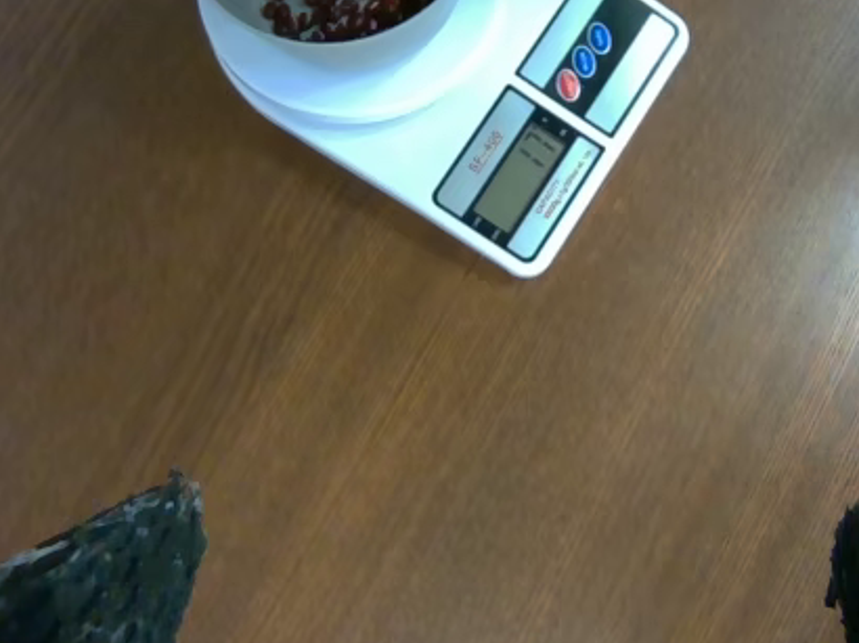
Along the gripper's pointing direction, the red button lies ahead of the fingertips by 26.8 cm.
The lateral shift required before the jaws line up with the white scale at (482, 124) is 2.2 cm left.
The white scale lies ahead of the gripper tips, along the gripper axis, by 25.2 cm.
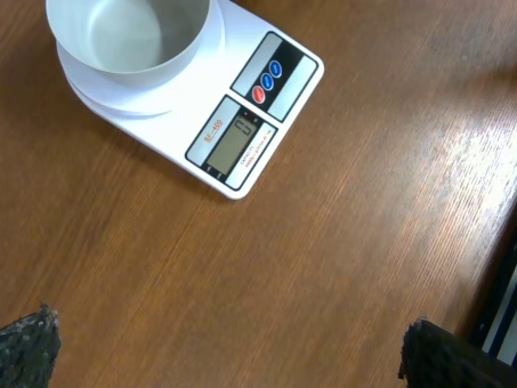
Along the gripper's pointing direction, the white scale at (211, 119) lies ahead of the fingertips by 25.0 cm.
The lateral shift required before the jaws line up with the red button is 1.8 cm right.
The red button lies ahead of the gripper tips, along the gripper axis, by 26.8 cm.
